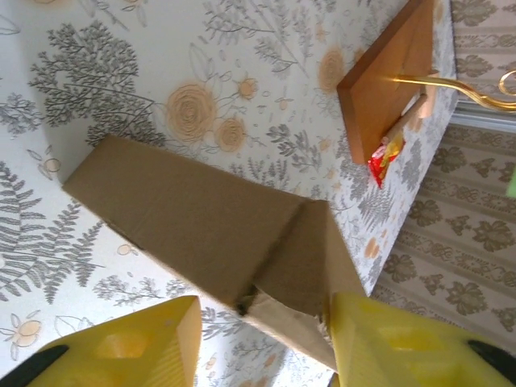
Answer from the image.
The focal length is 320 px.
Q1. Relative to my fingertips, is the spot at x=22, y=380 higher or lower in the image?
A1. lower

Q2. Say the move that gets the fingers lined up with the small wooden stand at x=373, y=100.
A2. right: 13.1 cm / up: 1.0 cm

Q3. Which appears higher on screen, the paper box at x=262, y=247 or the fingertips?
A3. the paper box at x=262, y=247

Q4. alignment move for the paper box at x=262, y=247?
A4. left: 0.1 cm / up: 1.5 cm

